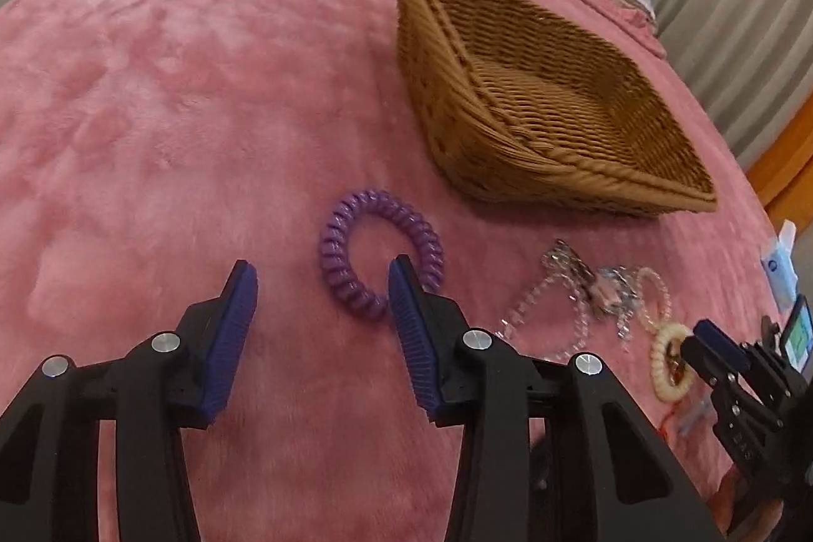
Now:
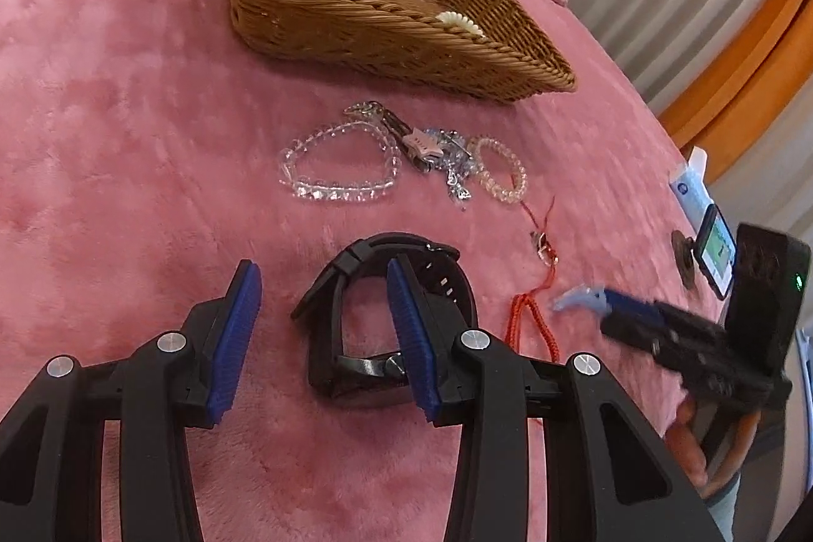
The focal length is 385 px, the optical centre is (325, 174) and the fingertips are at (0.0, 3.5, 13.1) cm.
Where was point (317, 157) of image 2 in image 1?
[527, 324]
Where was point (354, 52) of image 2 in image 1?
[552, 195]
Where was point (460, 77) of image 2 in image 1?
[628, 205]
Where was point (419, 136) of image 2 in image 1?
[602, 284]
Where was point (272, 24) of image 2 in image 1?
[492, 175]
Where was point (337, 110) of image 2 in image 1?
[536, 260]
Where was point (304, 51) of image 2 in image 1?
[508, 195]
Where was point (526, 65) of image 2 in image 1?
[690, 202]
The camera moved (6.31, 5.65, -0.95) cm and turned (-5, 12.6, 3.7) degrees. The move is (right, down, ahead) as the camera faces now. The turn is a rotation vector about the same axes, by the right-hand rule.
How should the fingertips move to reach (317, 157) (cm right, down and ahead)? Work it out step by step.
In image 1: (527, 324)
Lens distortion: too large to triangulate
Depth by eye: about 17.7 cm
Right of the camera = (x - centre x) * depth / focal length = (317 - 325) * 17.7 / 385 = -0.4 cm
Down from the camera = (y - centre y) * depth / focal length = (157 - 174) * 17.7 / 385 = -0.8 cm
Offset = (right, down, depth) - fingertips = (-0.4, -0.8, 17.7) - (0.0, 3.5, 13.1) = (-0.4, -4.3, 4.6) cm
If I closed now, would that point be between the fingertips? no
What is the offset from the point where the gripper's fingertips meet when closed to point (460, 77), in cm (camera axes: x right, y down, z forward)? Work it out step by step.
In image 1: (628, 205)
Lens distortion: too large to triangulate
Depth by eye: about 24.8 cm
Right of the camera: about 9.3 cm
Down from the camera: about -6.7 cm
Offset = (right, down, depth) - fingertips = (9.3, -6.7, 24.8) - (0.0, 3.5, 13.1) = (9.3, -10.2, 11.7) cm
If I closed now, would that point be between the fingertips? no
